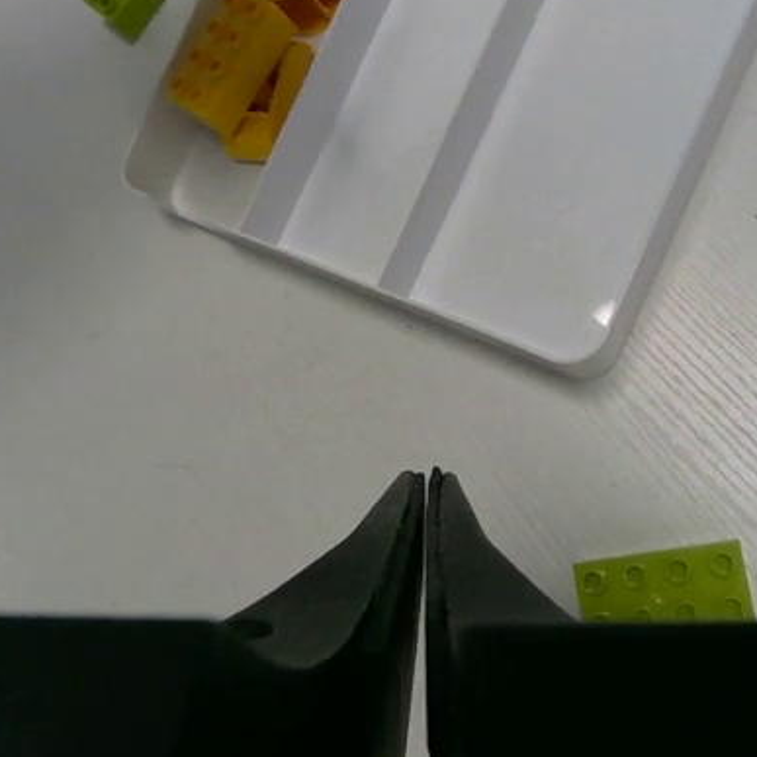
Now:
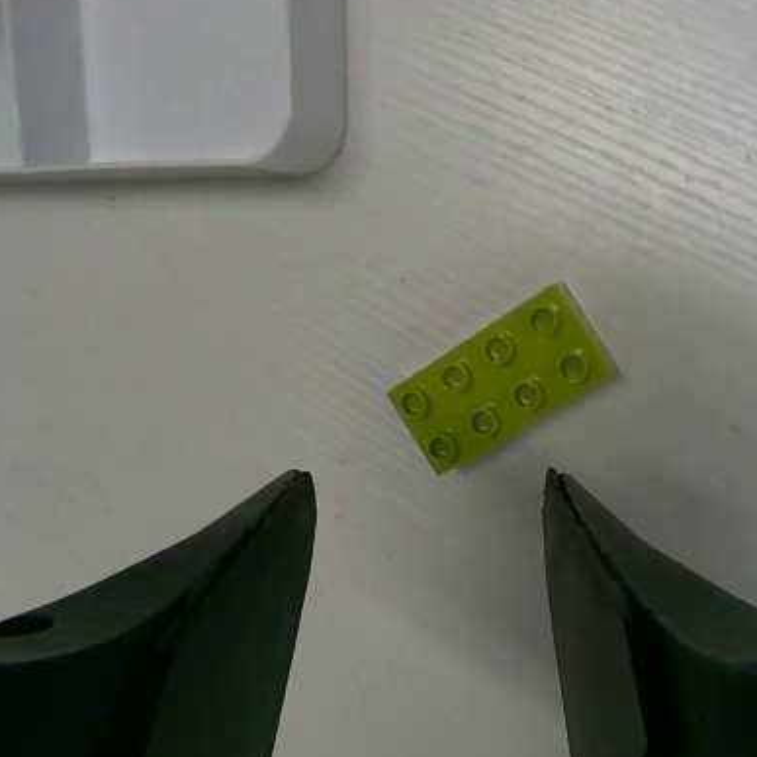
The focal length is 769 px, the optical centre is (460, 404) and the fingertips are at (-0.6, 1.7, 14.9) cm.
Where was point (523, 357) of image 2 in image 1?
[695, 584]
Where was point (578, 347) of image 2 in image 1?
[739, 595]
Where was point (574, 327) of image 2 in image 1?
[742, 579]
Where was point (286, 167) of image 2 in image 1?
[573, 371]
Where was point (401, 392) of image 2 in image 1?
[586, 568]
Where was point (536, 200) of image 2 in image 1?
[741, 472]
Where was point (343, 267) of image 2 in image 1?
[569, 454]
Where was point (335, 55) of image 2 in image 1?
[635, 308]
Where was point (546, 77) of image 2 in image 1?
out of view
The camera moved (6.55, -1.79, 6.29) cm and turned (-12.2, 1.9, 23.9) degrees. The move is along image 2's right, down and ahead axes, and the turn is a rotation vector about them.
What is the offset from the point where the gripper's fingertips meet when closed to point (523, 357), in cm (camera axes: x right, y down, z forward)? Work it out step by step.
Same point in image 1: (695, 584)
Lens distortion: small
Without the rotation = (695, 584) rotated by (12.2, -1.9, -23.9) degrees = (683, 319)
Parallax in x = 683 - 523 = 160 px
Pixels from centre = 683 - 460 = 223 px
Depth = (focal length × move right - pixels from centre × move ahead) / parallax = (769 × 6.55 - 223 × 6.29) / 160 = (5036.95 - 1402.67) / 160 = 3634.28 / 160 = 22.7 cm
Right of the camera = (x - centre x) × depth / focal length = (523 - 460) × 22.7 / 769 = 1.9 cm
Down from the camera = (y - centre y) × depth / focal length = (357 - 404) × 22.7 / 769 = -1.4 cm
Offset = (right, down, depth) - fingertips = (1.9, -1.4, 22.7) - (-0.6, 1.7, 14.9) = (2.5, -3.1, 7.8) cm
Is that point where the fingertips would close? no
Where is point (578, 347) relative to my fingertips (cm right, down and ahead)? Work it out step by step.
Same point in image 1: (739, 595)
Lens distortion: small
Without the rotation = (739, 595) rotated by (12.2, -1.9, -23.9) degrees = (726, 311)
Parallax in x = 726 - 578 = 148 px
Pixels from centre = 726 - 460 = 266 px
Depth = (focal length × move right - pixels from centre × move ahead) / parallax = (769 × 6.55 - 266 × 6.29) / 148 = (5036.95 - 1673.14) / 148 = 3363.81 / 148 = 22.7 cm
Right of the camera = (x - centre x) × depth / focal length = (578 - 460) × 22.7 / 769 = 3.5 cm
Down from the camera = (y - centre y) × depth / focal length = (347 - 404) × 22.7 / 769 = -1.7 cm
Offset = (right, down, depth) - fingertips = (3.5, -1.7, 22.7) - (-0.6, 1.7, 14.9) = (4.1, -3.4, 7.8) cm
Is that point where the fingertips would close? no
